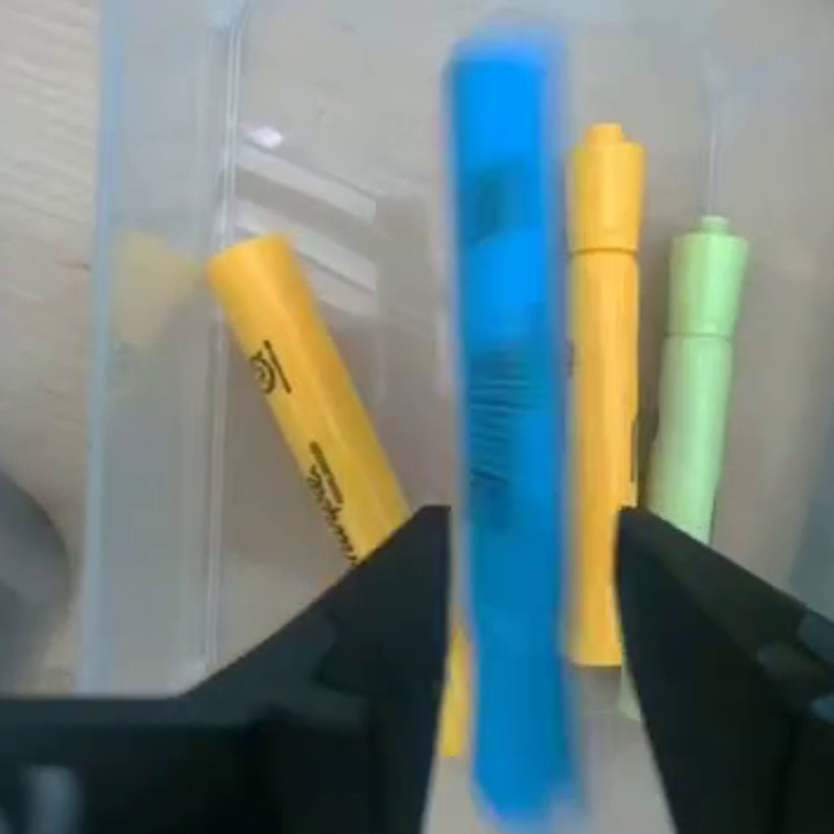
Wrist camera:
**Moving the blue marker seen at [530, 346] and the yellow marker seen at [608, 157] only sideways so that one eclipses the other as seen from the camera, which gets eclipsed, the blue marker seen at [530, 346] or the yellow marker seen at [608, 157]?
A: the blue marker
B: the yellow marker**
B

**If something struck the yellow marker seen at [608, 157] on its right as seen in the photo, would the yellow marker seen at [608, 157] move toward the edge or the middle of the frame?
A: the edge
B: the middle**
B

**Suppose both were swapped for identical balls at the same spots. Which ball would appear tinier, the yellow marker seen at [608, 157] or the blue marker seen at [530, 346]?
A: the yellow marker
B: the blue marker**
A

